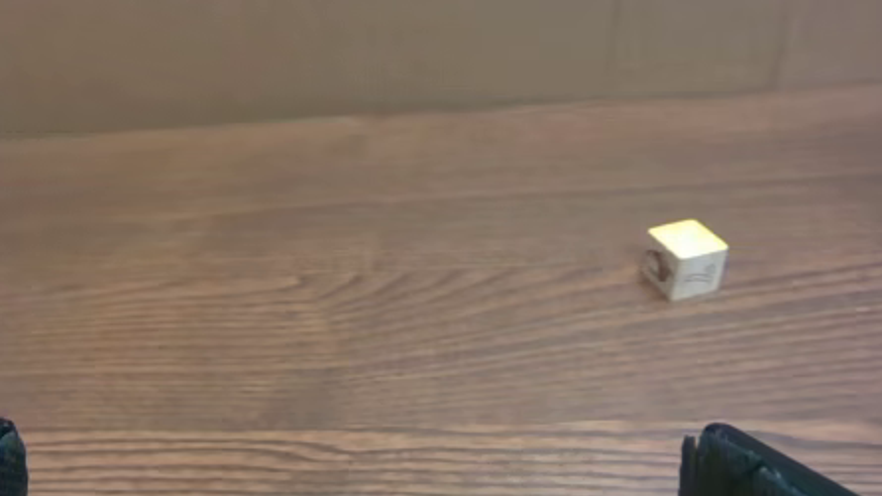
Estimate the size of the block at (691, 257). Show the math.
Real size ≈ 4.5 cm
Edges: (641, 268), (726, 251)
Size in pixels = sqrt((726 - 641)^2 + (268 - 251)^2) = 87 px
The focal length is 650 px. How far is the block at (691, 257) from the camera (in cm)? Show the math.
Depth = focal length * real size / size in pixels = 650 * 4.5 / 87 = 33.6 cm
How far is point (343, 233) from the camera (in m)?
0.445
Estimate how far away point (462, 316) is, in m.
0.361
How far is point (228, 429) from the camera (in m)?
0.311
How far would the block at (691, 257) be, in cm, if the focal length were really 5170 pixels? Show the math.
Depth = focal length * real size / size in pixels = 5170 * 4.5 / 87 = 267.4 cm
